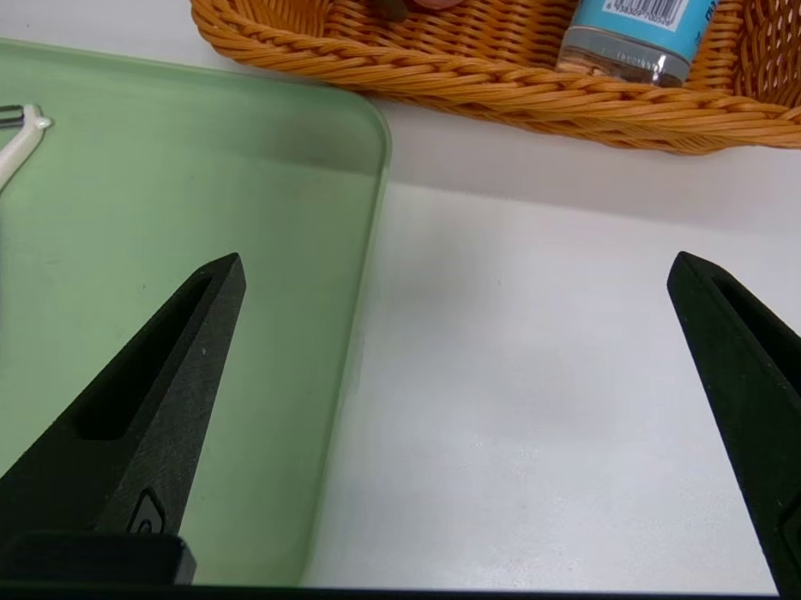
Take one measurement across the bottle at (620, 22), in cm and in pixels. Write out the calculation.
True size ~ 5.4 cm
Edges: (574, 15), (702, 36)
Size in the image = sqrt((702 - 574)**2 + (36 - 15)**2) = 130 px
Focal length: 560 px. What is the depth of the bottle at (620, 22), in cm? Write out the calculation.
Distance from the camera = focal length * true size / size in the image = 560 * 5.4 / 130 = 23.3 cm
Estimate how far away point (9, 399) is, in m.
0.280
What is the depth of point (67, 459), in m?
0.068
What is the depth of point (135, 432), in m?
0.073
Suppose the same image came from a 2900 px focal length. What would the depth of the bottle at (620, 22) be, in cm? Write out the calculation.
Distance from the camera = focal length * true size / size in the image = 2900 * 5.4 / 130 = 120.5 cm
